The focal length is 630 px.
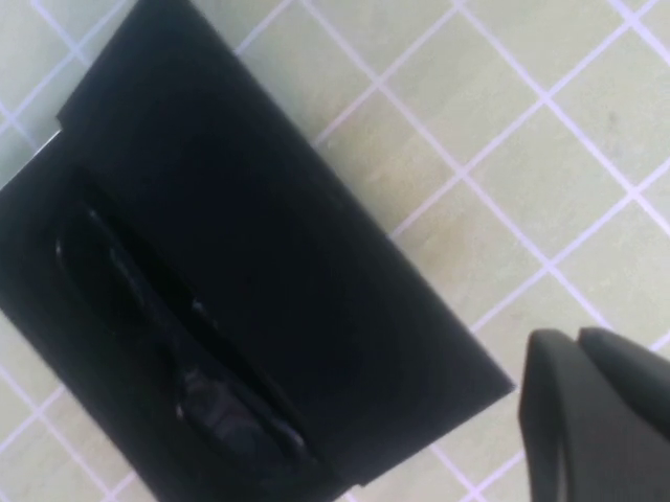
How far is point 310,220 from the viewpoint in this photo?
0.20 meters

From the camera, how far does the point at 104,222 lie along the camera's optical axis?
0.763ft

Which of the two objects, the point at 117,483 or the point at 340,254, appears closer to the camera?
the point at 340,254

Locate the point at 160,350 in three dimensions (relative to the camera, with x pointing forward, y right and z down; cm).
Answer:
(23.5, -6.3, 3.2)

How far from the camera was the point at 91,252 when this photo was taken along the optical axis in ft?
0.78

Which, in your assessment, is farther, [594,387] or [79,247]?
[79,247]

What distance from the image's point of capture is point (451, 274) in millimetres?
246

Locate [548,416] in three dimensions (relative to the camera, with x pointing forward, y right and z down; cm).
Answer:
(8.3, 2.8, 2.0)

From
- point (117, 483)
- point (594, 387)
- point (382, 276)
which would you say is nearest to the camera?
point (594, 387)

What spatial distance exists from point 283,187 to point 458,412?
0.09m

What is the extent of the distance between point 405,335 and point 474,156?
8.1cm

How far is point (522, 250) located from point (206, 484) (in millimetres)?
147

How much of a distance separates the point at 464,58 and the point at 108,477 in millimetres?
225

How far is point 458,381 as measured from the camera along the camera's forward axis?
0.20 meters

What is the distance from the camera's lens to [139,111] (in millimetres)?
213

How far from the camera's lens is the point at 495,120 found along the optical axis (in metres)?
0.24

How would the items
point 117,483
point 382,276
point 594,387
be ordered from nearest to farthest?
point 594,387
point 382,276
point 117,483

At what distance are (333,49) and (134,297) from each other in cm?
12.1

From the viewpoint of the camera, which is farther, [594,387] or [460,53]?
[460,53]

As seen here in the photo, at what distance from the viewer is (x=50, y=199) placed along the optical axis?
23.5 centimetres

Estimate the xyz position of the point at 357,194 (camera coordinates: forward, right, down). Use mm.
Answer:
(249, 10, -28)

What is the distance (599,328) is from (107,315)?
184 millimetres

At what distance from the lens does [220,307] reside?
0.22m
